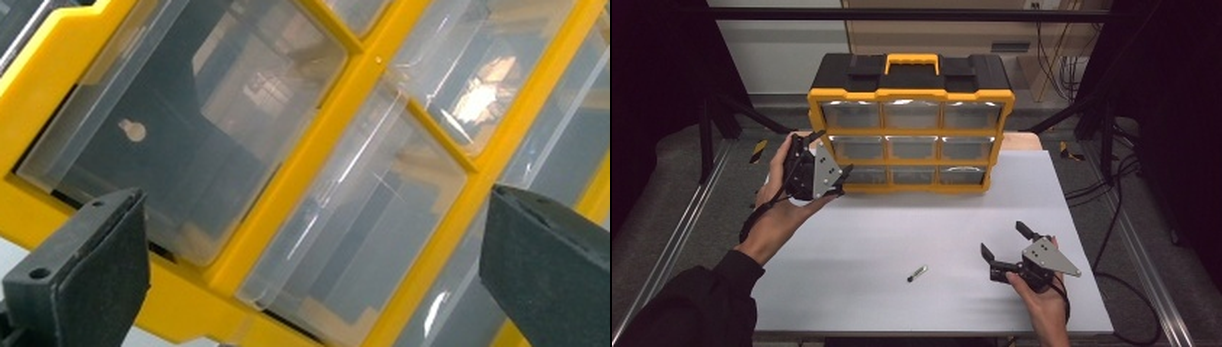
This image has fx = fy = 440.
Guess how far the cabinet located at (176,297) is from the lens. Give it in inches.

6.3

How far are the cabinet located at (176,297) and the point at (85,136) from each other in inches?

2.6

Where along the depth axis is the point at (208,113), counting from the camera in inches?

6.6

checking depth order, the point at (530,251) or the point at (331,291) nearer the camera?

point at (530,251)

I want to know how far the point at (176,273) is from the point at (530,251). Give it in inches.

4.8

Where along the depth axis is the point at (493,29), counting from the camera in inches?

9.2

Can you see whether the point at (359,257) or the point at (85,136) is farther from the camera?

point at (359,257)

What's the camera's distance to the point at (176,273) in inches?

6.3

